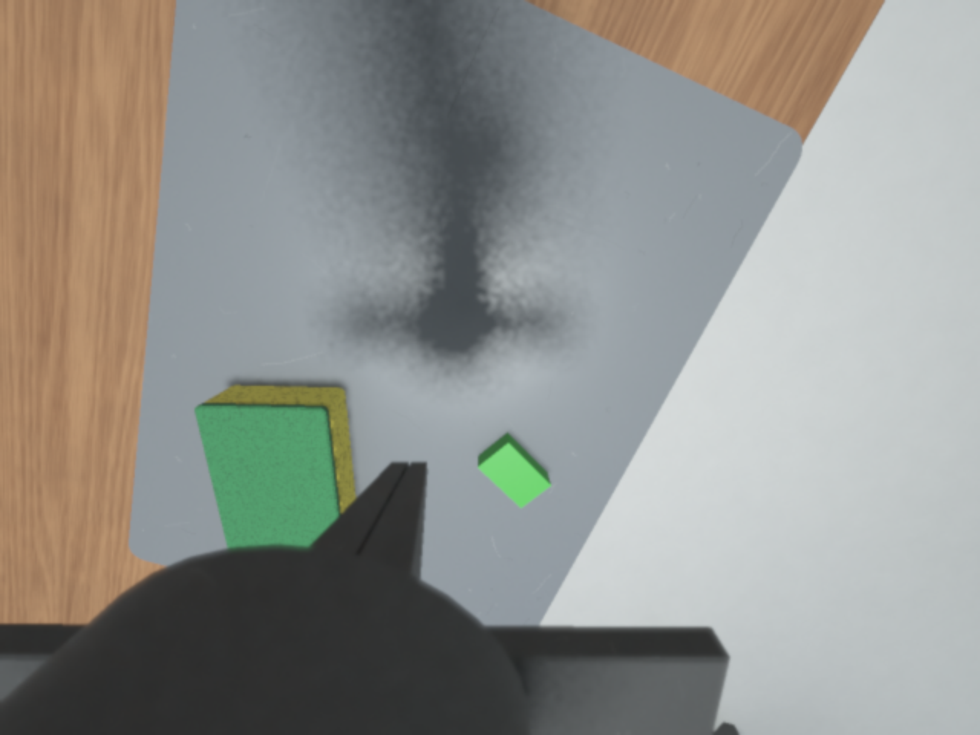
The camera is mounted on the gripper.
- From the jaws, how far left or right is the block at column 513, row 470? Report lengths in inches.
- It comes to 1.7 inches right.
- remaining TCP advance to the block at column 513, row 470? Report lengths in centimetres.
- 9.9 centimetres.
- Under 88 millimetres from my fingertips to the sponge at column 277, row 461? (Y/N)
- N.
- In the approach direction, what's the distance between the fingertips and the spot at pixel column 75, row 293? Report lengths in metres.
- About 0.107 metres, forward only.
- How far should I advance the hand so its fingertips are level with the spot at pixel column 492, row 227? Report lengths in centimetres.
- Looks like 10.5 centimetres.
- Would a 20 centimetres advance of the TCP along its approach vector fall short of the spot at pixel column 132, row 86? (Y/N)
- N.
